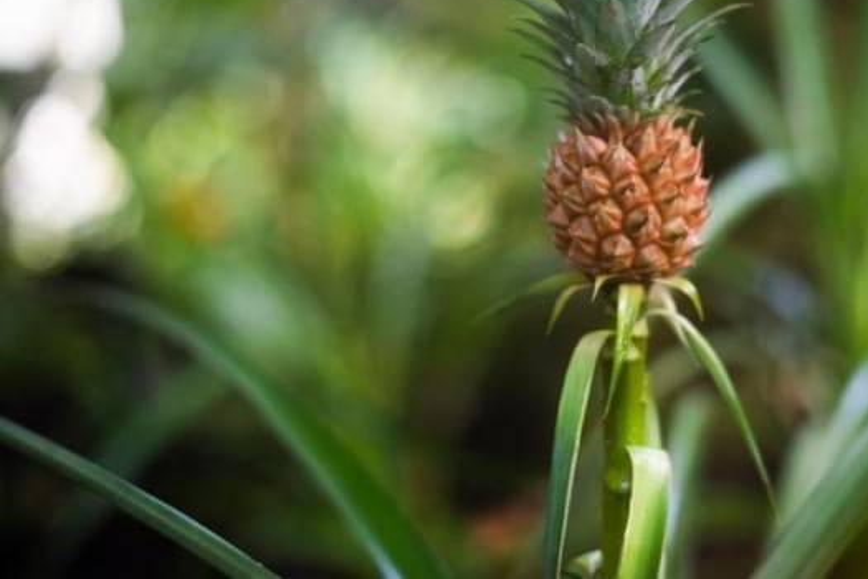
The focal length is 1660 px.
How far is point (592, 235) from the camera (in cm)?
97.0
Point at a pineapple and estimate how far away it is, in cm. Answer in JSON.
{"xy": [620, 103], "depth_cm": 97.7}
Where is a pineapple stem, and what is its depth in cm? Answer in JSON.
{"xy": [622, 437], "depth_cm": 100.2}
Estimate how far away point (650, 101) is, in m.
0.980
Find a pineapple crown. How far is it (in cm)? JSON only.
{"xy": [615, 19], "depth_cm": 95.5}
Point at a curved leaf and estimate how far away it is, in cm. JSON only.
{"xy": [723, 389], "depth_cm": 97.8}
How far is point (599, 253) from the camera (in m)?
0.974
